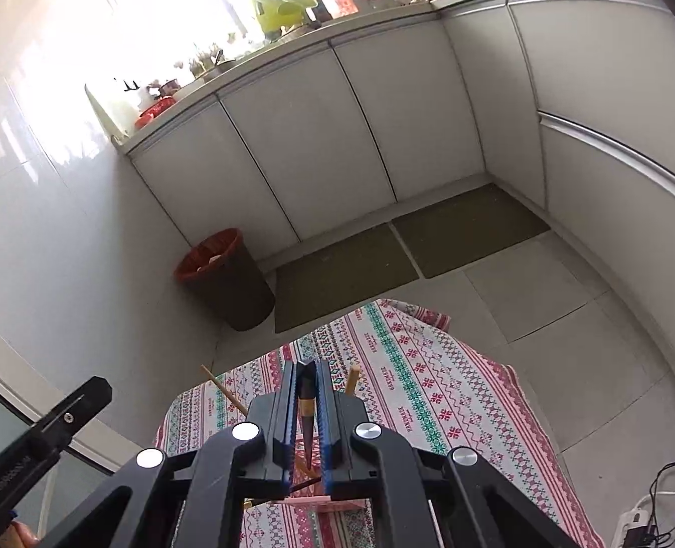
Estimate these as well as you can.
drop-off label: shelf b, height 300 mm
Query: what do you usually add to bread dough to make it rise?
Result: yeast
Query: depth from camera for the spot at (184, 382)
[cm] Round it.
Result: about 79 cm
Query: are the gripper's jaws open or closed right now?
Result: closed, or nearly so
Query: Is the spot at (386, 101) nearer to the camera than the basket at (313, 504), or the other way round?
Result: the basket at (313, 504)
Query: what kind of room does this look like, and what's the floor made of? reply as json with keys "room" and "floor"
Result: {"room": "kitchen", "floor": "grey tiles"}
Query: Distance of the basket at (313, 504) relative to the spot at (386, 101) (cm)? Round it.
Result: about 105 cm
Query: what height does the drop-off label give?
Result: 300 mm
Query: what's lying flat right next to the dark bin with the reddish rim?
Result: a dark greenish-brown mat
